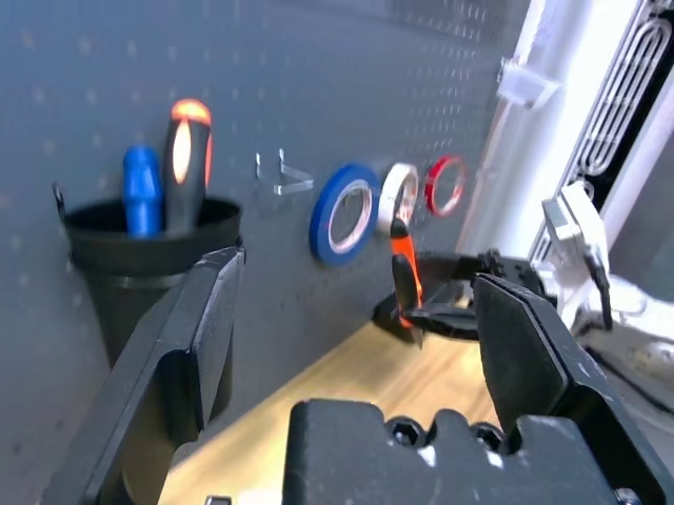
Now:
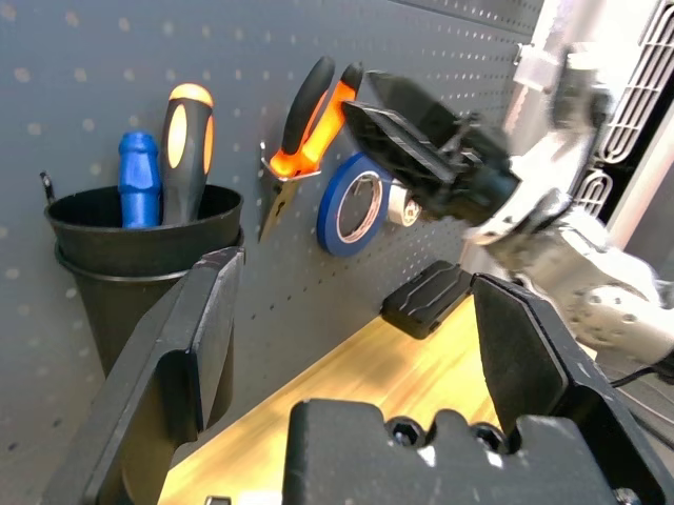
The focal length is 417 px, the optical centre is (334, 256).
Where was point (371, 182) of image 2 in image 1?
[361, 193]
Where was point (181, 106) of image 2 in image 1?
[185, 123]
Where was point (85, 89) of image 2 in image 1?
[94, 108]
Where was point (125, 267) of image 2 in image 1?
[134, 272]
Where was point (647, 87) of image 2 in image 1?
[623, 102]
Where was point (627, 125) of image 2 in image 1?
[605, 138]
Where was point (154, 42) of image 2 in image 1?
[157, 64]
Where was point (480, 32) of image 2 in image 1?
[465, 48]
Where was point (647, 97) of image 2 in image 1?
[624, 111]
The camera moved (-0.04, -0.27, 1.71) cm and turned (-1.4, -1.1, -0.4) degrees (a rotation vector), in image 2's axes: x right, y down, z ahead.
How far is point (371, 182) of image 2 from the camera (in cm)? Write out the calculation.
Same point in image 1: (361, 193)
Lens distortion: small
Without the rotation = (361, 193) rotated by (1.4, 1.1, 0.4) degrees = (370, 183)
Parallax in x = 370 - 371 = -1 px, too small to triangulate
Depth by eye ≈ 45.8 cm
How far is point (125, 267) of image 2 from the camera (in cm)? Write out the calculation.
Same point in image 1: (134, 272)
Lens distortion: small
Without the rotation = (134, 272) rotated by (1.4, 1.1, 0.4) degrees = (144, 260)
Parallax in x = 144 - 125 = 19 px
Pixels from centre = 144 - 334 = -190 px
Depth = (focal length * move right - pixels from centre * move ahead) / parallax = (417 * (-0.04) - (-190) * 1.71) / 19 = (-16.68 - (-324.9)) / 19 = 308.22 / 19 = 16.2 cm
